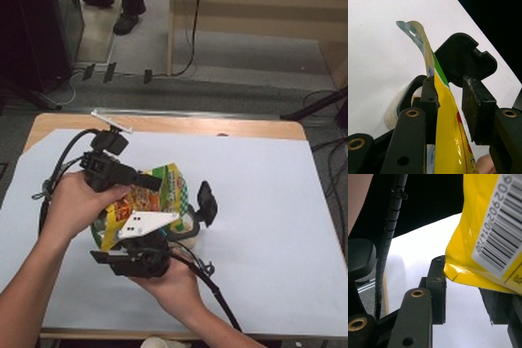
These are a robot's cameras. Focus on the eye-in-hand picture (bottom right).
When the spot at x=414, y=306 and the spot at x=416, y=240 are compared by camera distance, the farther is the spot at x=416, y=240.
When the barcode at x=510, y=220 and the spot at x=408, y=258 are compared by camera distance, the farther is the spot at x=408, y=258.
When the spot at x=411, y=246 and the spot at x=499, y=262 are compared by camera distance, the farther is the spot at x=411, y=246.
When the spot at x=447, y=324 and the spot at x=472, y=277 are compared by camera distance, the farther is the spot at x=447, y=324.
The distance separating the spot at x=499, y=262 and the barcode at x=510, y=220 is roughly 1.7 cm.
